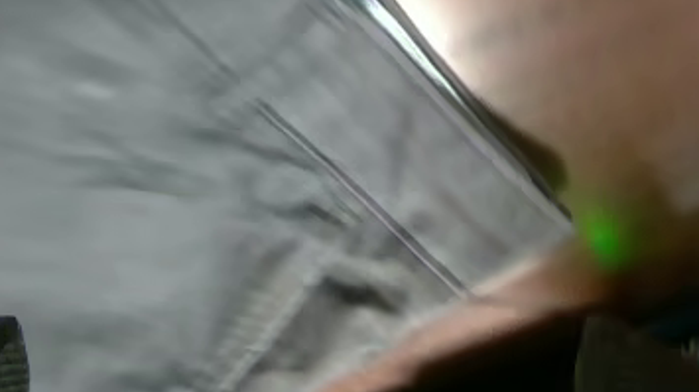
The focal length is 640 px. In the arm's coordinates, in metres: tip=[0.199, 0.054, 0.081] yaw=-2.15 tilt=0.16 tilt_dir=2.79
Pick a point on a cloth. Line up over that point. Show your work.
Cloth: pixel (48, 109)
Where the gripper would land: (287, 77)
Gap right in the image ≈ -0.065 m
Gap up in the image ≈ -0.009 m
Image right, in the arm's axes = (cos(yaw), sin(yaw)) = (cos(-2.15), sin(-2.15)) = (-0.547, -0.837)
Image up, in the arm's axes = (-sin(yaw), cos(yaw)) = (0.837, -0.547)
Move = gap right × image right + gap up × image up = -0.065 × (-0.547, -0.837) + (-0.009) × (0.837, -0.547) = (0.028, 0.059) m
New position = tip + move = (0.199, 0.054) + (0.028, 0.059) = (0.227, 0.113) m
Length of the move = √(0.028² + 0.059²) = 0.065 m
Lined up already (within 0.02 m)? 0.065 ≥ 0.02, so no
